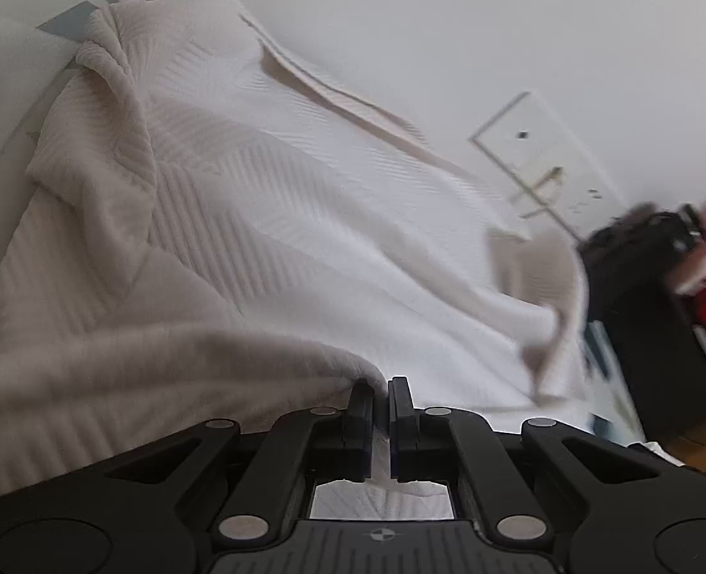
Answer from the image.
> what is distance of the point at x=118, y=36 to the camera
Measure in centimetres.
20.5 cm.
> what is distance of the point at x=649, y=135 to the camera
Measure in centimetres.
55.0 cm.
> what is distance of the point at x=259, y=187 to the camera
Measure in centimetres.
27.4 cm.
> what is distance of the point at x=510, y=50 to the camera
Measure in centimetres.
45.7 cm.
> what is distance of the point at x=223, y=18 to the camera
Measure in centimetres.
27.6 cm.
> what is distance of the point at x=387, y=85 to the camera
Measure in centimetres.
48.2 cm.
